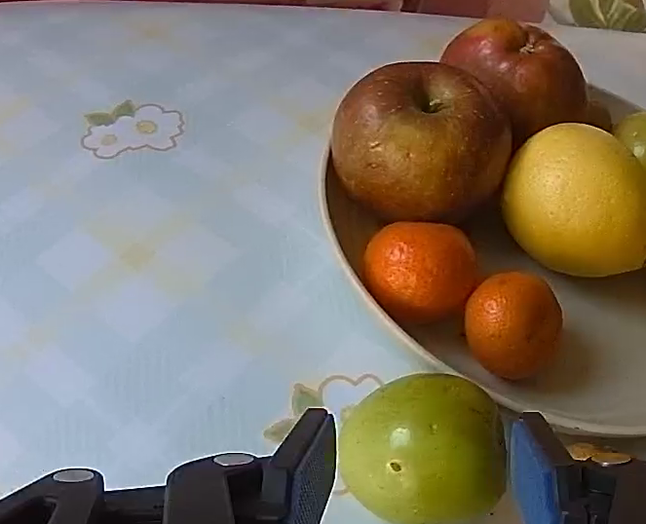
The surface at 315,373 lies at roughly twenty-two centimetres from the camera.
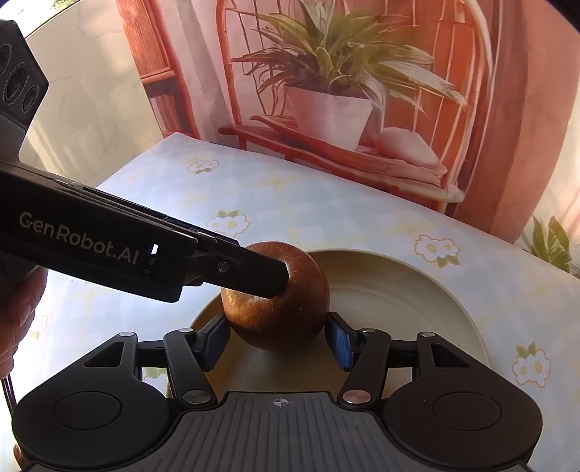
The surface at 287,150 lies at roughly forty-five centimetres from the camera.
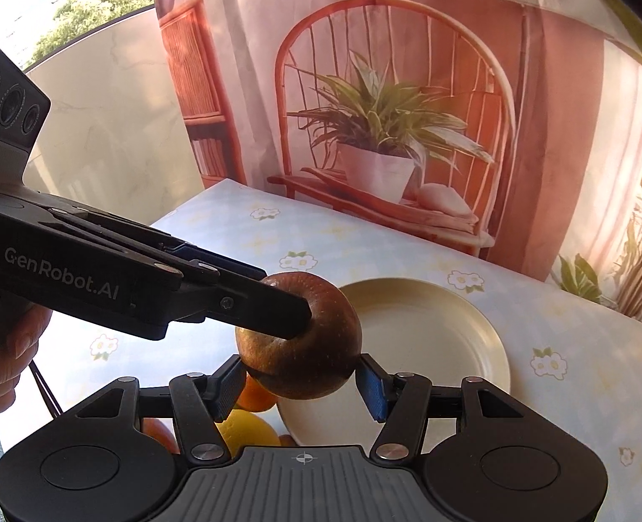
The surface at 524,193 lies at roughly thirty-eight centimetres from the camera.
